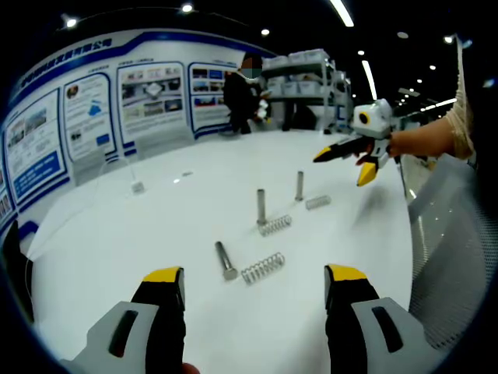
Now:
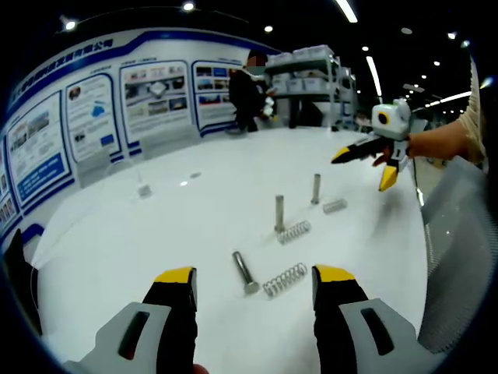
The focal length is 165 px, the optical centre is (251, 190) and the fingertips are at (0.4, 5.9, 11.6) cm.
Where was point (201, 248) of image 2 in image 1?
[189, 242]
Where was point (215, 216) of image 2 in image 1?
[202, 211]
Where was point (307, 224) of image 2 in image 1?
[288, 218]
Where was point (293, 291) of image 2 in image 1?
[271, 279]
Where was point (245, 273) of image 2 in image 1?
[225, 261]
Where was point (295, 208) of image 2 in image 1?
[279, 204]
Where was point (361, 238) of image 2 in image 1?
[343, 233]
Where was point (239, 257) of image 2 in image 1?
[220, 247]
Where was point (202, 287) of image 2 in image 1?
[189, 284]
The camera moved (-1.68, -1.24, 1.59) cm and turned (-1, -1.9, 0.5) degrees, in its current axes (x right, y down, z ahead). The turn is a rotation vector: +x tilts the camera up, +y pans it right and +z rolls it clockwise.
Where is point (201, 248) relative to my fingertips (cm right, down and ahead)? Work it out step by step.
In image 1: (189, 242)
Lens distortion: small
Without the rotation = (189, 242) rotated by (1, 1.9, -0.5) degrees = (196, 239)
Shift in y = 239 − 248 = -9 px, too small to triangulate
Depth by eye ≈ 22.1 cm
Right of the camera ≈ -7.2 cm
Down from the camera ≈ 8.4 cm
Offset = (right, down, depth) − fingertips = (-7.2, 8.4, 22.1) − (0.4, 5.9, 11.6) = (-7.6, 2.5, 10.5) cm
If I closed now, would that point be between the fingertips? no
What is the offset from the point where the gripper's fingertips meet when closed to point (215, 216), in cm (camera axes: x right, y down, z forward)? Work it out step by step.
In image 1: (202, 211)
Lens distortion: small
Without the rotation = (202, 211) rotated by (1, 1.9, -0.5) degrees = (208, 208)
Shift in y = 208 − 216 = -8 px, too small to triangulate
Depth by eye ≈ 29.2 cm
Right of the camera ≈ -6.6 cm
Down from the camera ≈ 4.6 cm
Offset = (right, down, depth) − fingertips = (-6.6, 4.6, 29.2) − (0.4, 5.9, 11.6) = (-7.0, -1.3, 17.6) cm
If I closed now, would that point be between the fingertips? no
